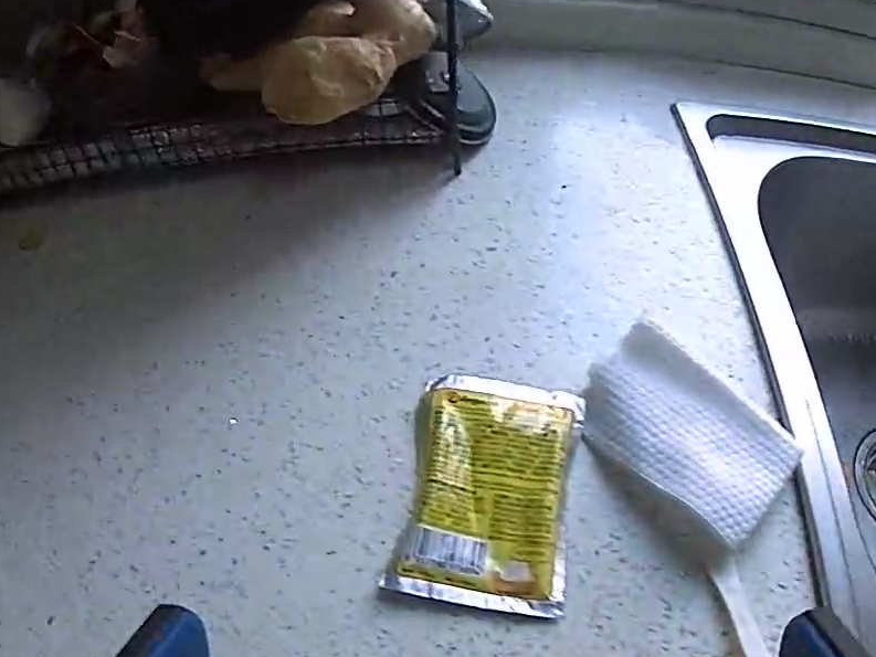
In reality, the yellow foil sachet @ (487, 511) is 6.0 cm wide.
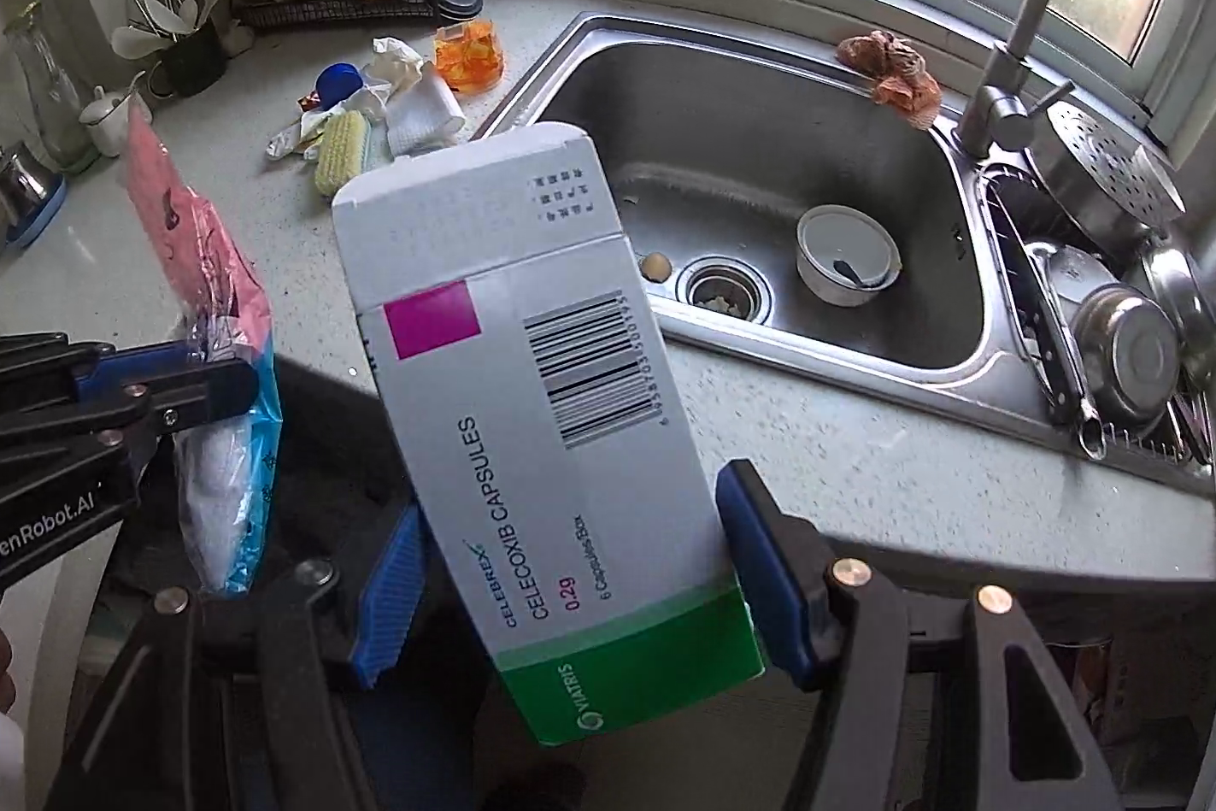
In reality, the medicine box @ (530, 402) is 5.1 cm wide.
